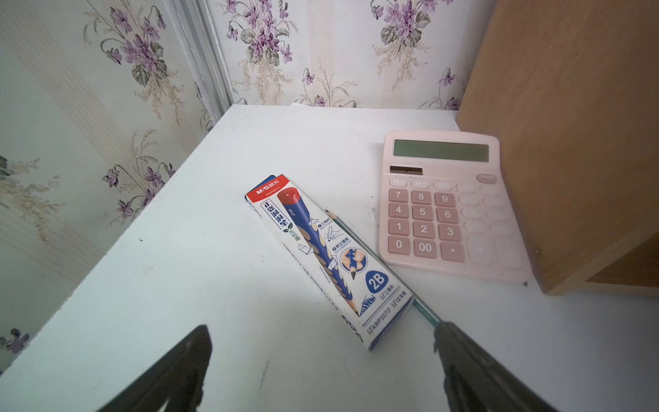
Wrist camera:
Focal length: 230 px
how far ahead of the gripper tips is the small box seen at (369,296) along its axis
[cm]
6.3 cm
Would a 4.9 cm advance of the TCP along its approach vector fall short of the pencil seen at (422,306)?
Yes
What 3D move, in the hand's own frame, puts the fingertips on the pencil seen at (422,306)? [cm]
Right by 7.4 cm; down by 5.8 cm; forward by 6.2 cm
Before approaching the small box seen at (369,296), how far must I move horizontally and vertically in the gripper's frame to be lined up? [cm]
Right by 3.3 cm; down by 4.9 cm
